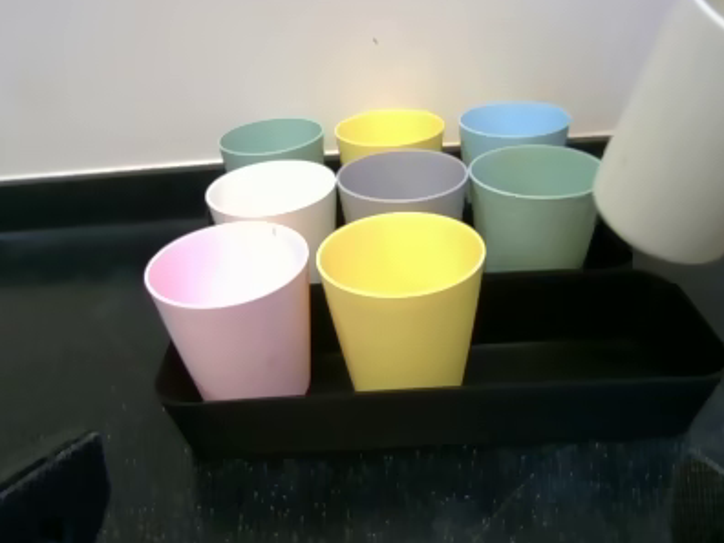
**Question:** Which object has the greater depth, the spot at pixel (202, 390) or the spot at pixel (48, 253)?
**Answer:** The spot at pixel (48, 253)

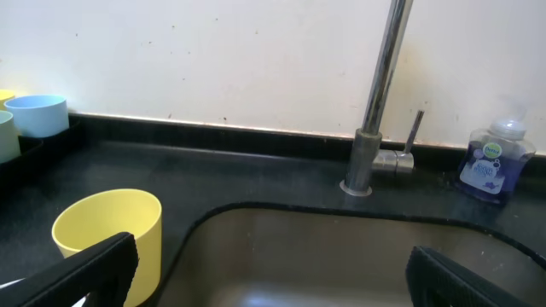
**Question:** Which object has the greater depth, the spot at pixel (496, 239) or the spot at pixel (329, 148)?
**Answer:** The spot at pixel (329, 148)

